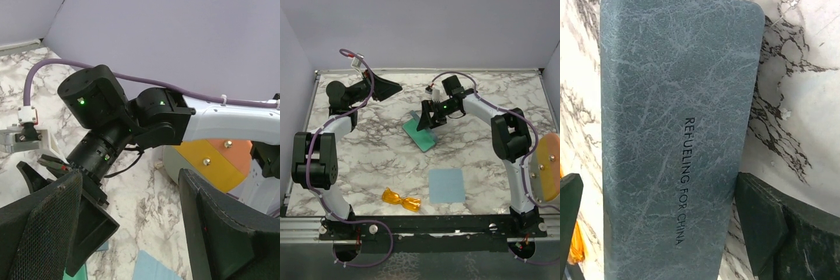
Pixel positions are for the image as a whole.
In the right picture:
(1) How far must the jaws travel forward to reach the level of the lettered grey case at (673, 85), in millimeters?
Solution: 6 millimeters ahead.
